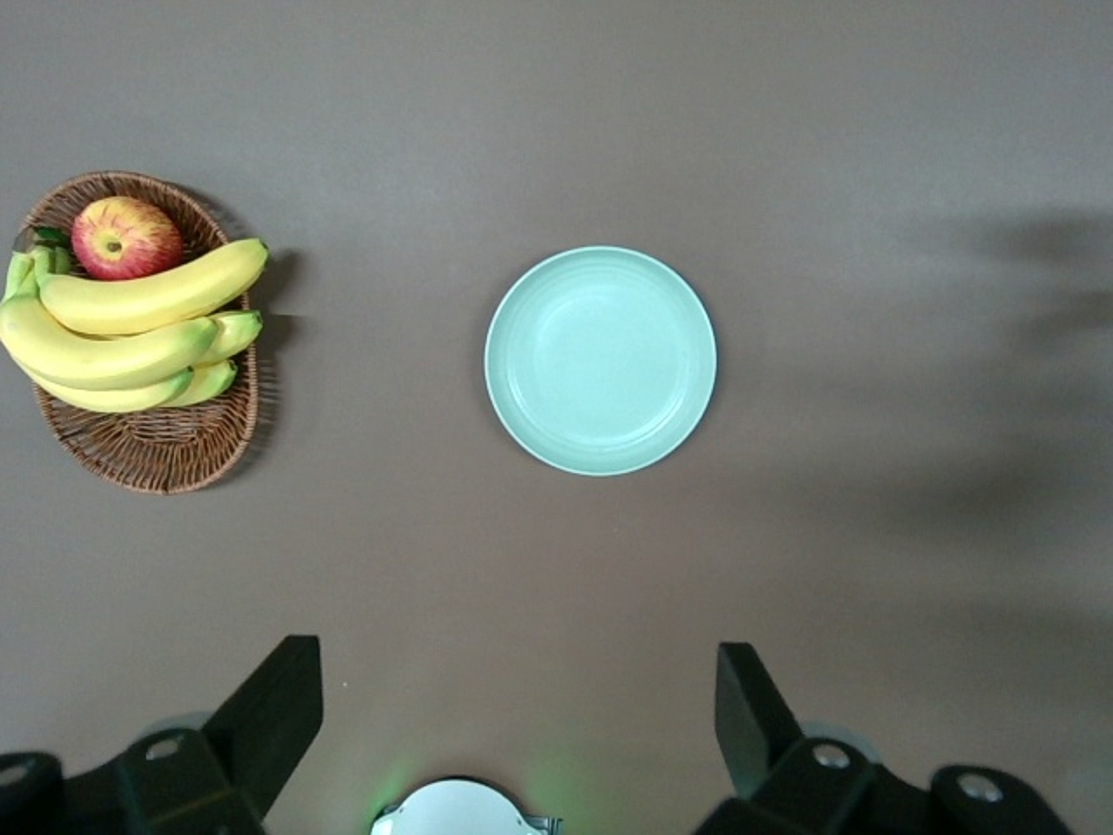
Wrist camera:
**Planning a pinch grasp on the pale mint-green plate seen at (600,338): how wide is it (inches)? Number only.**
7.8

**How much is the distance from the pale mint-green plate seen at (600,338) to the brown wicker basket seen at (157,451) (inches)? Number only.**
16.9

